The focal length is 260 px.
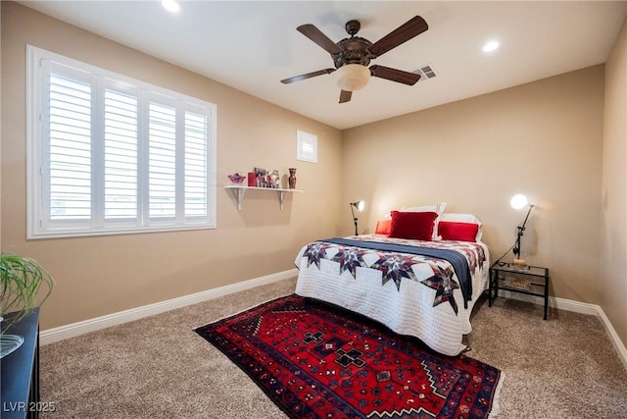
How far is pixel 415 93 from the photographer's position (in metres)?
3.46

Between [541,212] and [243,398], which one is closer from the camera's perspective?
[243,398]

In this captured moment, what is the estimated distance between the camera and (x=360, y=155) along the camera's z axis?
4.84 metres

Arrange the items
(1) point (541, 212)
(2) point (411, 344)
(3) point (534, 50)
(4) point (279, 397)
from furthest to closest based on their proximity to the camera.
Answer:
(1) point (541, 212) → (3) point (534, 50) → (2) point (411, 344) → (4) point (279, 397)

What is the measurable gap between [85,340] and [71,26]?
2.66 meters

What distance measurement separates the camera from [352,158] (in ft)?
16.3

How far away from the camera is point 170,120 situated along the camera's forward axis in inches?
111

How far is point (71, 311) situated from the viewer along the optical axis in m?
2.23

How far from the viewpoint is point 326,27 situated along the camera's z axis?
7.37ft

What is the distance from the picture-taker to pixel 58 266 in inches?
85.9

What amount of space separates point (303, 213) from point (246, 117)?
5.65 feet

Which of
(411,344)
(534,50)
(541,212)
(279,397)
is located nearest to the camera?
(279,397)

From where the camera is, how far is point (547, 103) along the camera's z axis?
9.99ft

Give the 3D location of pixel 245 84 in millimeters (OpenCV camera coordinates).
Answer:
(-861, -1573, 3287)

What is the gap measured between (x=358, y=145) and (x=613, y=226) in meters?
3.43

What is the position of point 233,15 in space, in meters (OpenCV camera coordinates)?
(-0.65, -1.57, 2.11)

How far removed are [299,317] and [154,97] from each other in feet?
8.91

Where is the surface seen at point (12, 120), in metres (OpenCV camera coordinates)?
(-2.30, -0.68, 1.98)

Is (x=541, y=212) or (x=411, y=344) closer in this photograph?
(x=411, y=344)

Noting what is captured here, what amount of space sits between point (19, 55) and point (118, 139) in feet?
2.68

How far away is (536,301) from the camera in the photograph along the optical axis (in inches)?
121

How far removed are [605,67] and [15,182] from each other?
18.0 ft

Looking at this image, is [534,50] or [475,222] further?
[475,222]
